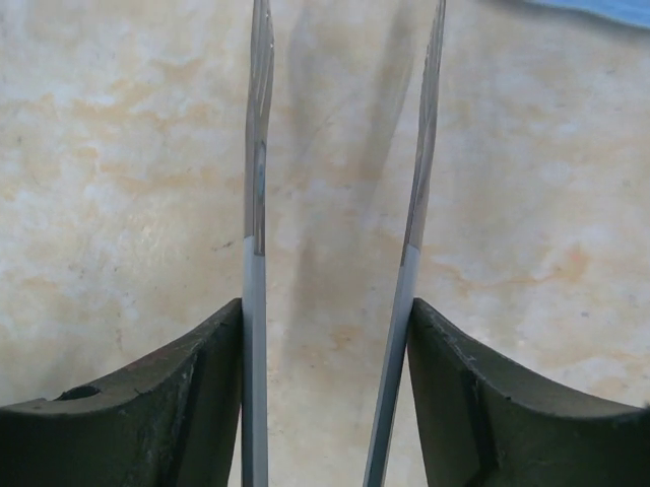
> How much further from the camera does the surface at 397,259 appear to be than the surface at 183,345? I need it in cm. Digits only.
10.7
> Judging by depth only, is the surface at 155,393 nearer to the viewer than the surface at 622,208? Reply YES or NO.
YES.
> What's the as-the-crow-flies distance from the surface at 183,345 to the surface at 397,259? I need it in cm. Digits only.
12.7
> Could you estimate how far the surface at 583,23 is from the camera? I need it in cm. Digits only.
20.6
